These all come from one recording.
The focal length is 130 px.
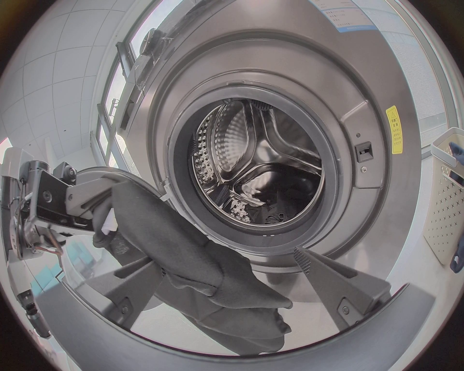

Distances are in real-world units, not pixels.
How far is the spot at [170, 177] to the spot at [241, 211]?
roughly 0.345 m
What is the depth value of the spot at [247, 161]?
roughly 0.475 m
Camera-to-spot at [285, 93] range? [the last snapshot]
roughly 0.116 m
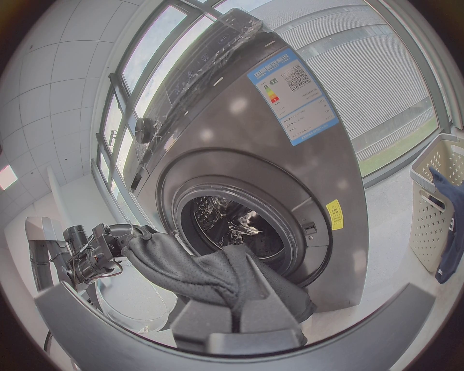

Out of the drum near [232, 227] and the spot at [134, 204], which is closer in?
the drum near [232, 227]
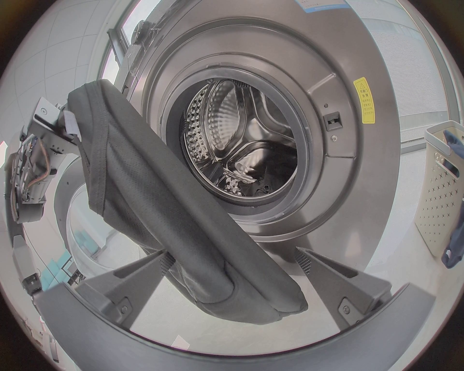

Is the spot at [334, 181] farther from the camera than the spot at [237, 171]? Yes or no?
no
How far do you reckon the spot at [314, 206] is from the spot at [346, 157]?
roughly 0.102 m
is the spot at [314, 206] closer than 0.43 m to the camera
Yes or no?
yes
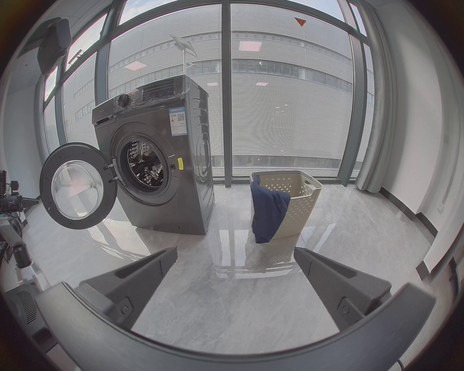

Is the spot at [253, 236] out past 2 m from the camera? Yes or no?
no
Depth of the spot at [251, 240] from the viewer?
roughly 0.730 m
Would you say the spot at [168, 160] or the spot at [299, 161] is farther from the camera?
the spot at [299, 161]
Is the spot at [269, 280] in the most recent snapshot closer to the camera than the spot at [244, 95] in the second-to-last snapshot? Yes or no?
no
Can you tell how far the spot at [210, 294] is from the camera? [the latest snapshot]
roughly 0.450 m
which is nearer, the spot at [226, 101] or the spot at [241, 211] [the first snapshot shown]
the spot at [226, 101]
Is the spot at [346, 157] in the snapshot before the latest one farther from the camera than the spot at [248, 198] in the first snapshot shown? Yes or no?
no
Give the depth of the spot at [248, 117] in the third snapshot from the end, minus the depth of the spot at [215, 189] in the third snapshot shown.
-0.231 m
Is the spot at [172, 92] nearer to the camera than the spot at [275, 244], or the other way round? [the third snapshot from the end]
the spot at [172, 92]
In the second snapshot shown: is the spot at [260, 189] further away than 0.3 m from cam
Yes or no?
no
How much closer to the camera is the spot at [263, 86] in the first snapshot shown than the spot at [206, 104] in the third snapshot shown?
0.345 m
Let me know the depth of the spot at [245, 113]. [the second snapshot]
roughly 0.153 m
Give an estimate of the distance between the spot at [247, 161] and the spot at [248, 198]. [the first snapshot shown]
roughly 0.188 m
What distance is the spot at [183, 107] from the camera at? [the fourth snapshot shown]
roughly 0.409 m
